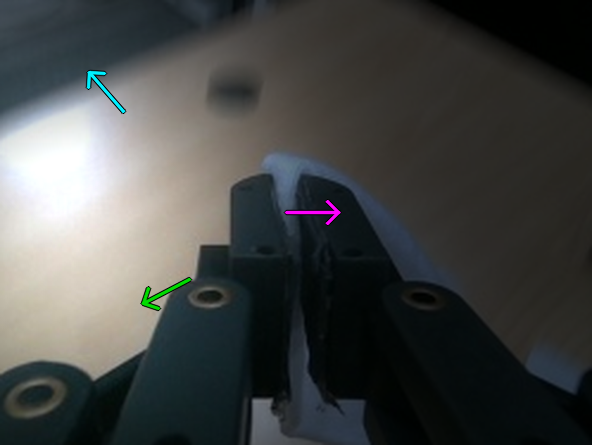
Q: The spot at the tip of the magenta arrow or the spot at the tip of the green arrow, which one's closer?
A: spot at the tip of the magenta arrow
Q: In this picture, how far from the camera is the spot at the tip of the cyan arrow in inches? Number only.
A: 61.8
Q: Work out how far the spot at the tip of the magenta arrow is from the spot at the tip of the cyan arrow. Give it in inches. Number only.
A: 66.0
